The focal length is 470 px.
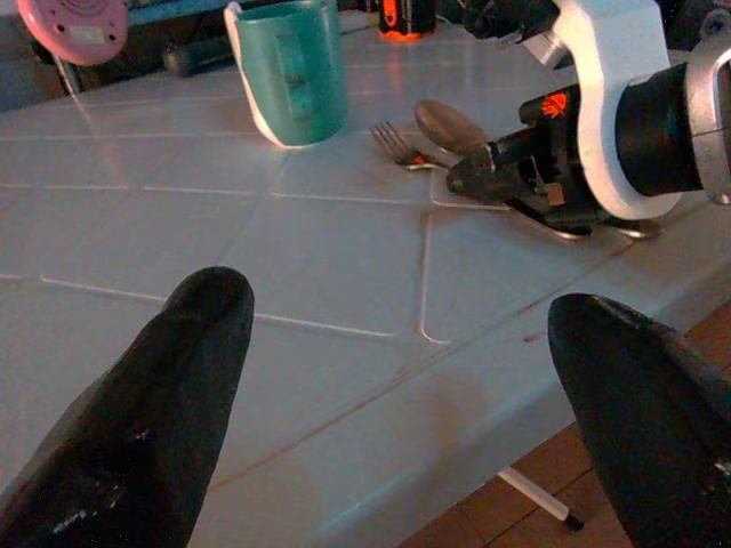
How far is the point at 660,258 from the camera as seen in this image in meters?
0.198

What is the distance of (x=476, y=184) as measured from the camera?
23.5 centimetres

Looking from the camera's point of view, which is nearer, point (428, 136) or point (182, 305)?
point (182, 305)

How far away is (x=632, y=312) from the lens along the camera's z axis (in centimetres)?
8.5

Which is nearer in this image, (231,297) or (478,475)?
(231,297)

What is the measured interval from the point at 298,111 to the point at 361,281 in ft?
0.566

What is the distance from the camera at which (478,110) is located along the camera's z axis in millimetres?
368

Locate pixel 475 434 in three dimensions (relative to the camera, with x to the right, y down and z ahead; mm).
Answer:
(34, 51, 146)

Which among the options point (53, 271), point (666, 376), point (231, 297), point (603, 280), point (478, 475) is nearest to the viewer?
point (666, 376)

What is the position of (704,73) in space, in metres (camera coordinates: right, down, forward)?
(0.104, -0.061, 0.142)

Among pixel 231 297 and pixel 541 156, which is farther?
pixel 541 156

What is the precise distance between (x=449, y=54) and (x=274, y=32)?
302mm

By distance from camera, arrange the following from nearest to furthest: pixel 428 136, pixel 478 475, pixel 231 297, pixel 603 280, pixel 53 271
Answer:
pixel 231 297, pixel 478 475, pixel 603 280, pixel 53 271, pixel 428 136

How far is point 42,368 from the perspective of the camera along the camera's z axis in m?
0.192

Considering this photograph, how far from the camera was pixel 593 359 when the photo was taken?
83 mm

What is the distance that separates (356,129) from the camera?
368 mm

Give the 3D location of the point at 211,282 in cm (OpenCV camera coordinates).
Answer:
(-3.0, 0.2, 8.9)

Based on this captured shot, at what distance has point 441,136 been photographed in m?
0.304

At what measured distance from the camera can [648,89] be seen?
0.525ft

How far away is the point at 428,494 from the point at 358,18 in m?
0.739

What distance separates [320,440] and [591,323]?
9.7 centimetres

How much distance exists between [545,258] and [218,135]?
1.007 feet

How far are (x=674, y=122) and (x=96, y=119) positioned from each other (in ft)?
1.814
